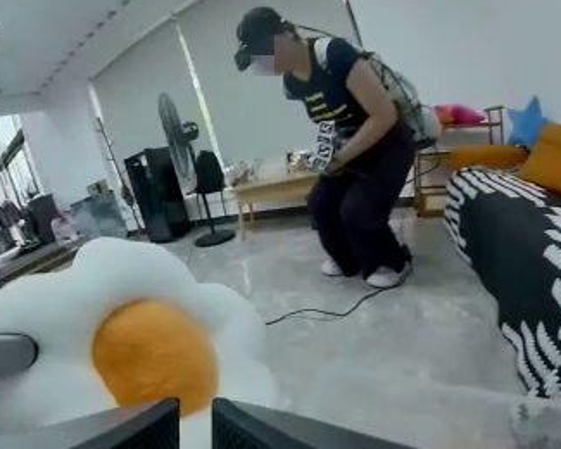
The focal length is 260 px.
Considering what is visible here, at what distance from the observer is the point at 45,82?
286.8 cm

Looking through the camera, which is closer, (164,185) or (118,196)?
(164,185)

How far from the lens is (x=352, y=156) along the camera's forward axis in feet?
3.635

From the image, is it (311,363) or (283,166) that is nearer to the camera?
(311,363)

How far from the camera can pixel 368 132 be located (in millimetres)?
1049

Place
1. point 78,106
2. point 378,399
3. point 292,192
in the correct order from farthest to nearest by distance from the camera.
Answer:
1. point 78,106
2. point 292,192
3. point 378,399

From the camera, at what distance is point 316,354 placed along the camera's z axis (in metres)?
0.874

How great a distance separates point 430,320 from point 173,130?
2243 millimetres

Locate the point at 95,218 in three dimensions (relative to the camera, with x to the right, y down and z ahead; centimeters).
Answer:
(-251.3, -17.7, 303.5)

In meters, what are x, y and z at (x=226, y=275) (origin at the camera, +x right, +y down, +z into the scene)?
(-0.337, 0.325, 1.640)

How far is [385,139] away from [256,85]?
196.9 centimetres

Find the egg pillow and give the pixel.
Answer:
[135,344]

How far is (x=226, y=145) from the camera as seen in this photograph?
115.12 inches

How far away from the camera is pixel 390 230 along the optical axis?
49.79 inches

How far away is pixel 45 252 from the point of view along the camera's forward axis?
2.846 metres

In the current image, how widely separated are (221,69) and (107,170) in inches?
85.75

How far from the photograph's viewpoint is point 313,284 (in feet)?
4.498

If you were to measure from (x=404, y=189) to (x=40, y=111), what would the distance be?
5271 mm
